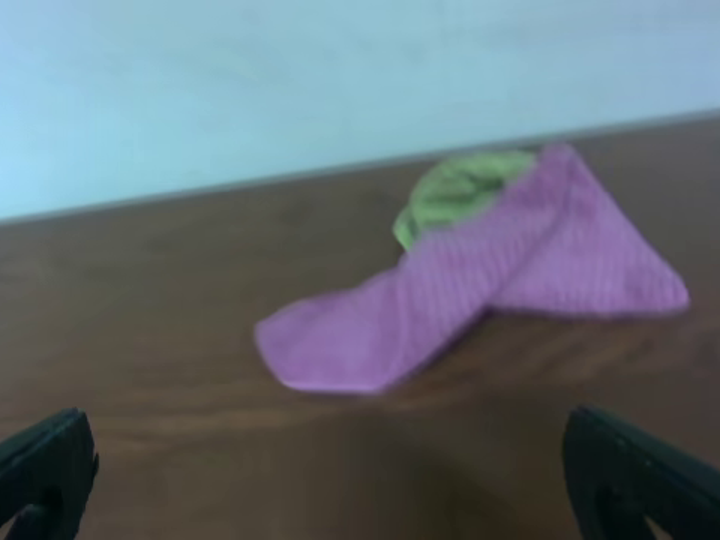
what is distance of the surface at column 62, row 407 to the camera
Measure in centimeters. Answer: 32.8 centimeters.
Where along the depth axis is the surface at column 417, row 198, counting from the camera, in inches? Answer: 16.6 inches.
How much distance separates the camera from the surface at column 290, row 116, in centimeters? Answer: 54.4 centimeters.
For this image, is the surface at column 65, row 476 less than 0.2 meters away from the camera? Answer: Yes.
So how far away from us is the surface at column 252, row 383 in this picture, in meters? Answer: 0.335 meters.
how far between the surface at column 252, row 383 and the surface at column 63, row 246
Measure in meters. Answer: 0.304 meters.
